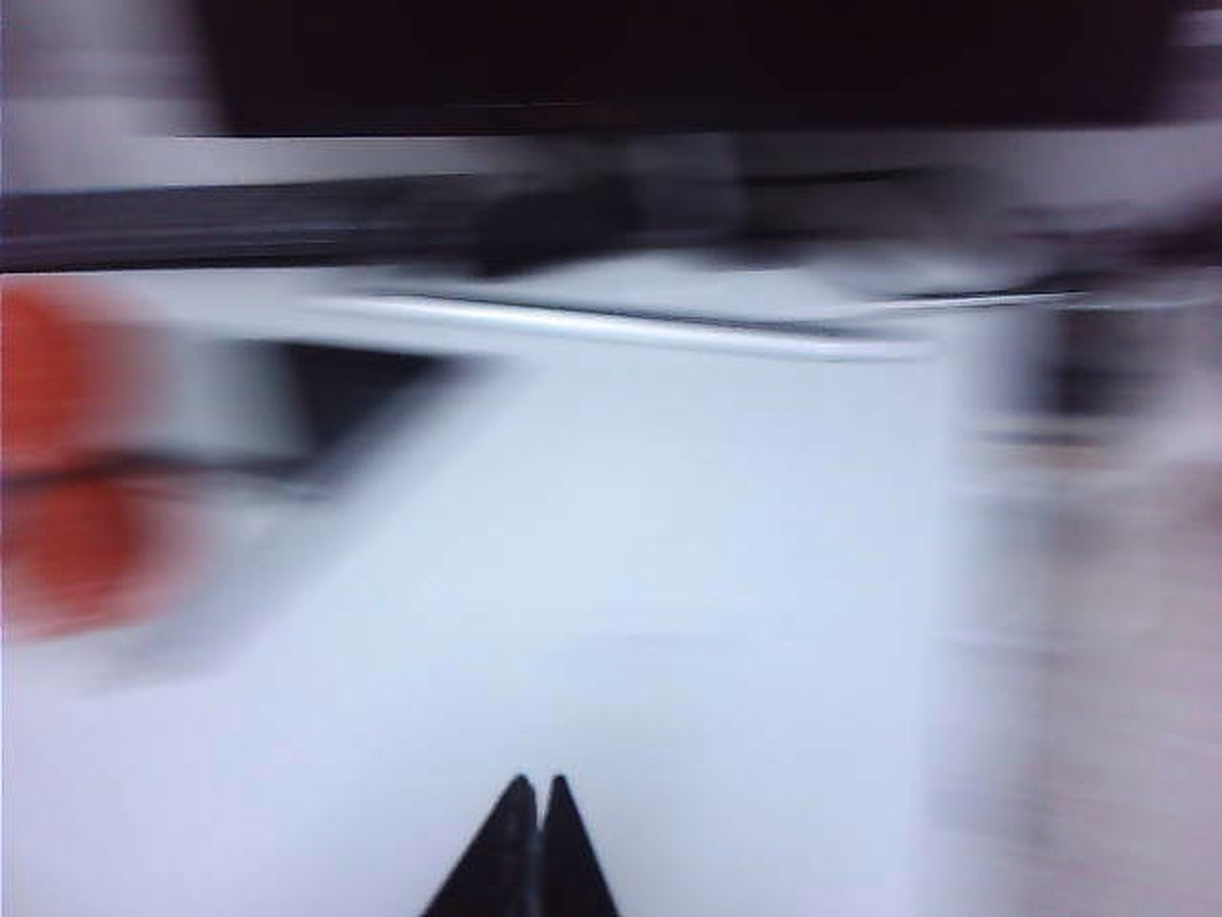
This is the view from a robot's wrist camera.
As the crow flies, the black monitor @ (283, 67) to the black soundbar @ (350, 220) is 91mm.
